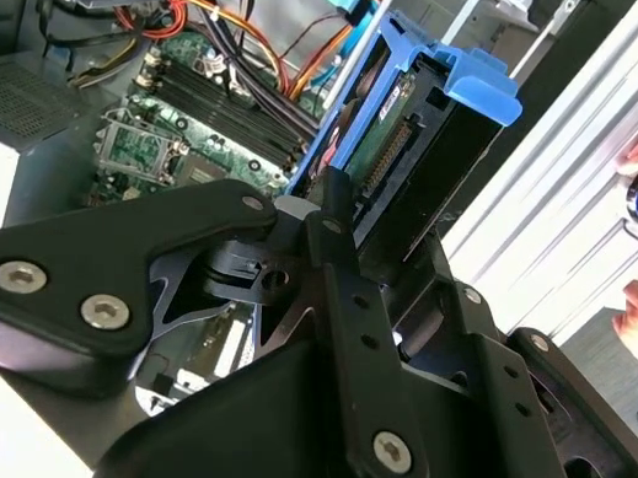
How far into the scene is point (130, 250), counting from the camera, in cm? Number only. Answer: 8.2
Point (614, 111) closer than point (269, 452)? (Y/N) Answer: N
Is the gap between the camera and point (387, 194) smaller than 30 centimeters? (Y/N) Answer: Y
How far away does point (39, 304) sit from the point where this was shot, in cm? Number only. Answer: 6.6
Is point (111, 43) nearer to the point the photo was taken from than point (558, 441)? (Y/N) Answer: N
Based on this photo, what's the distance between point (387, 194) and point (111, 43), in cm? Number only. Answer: 37.7
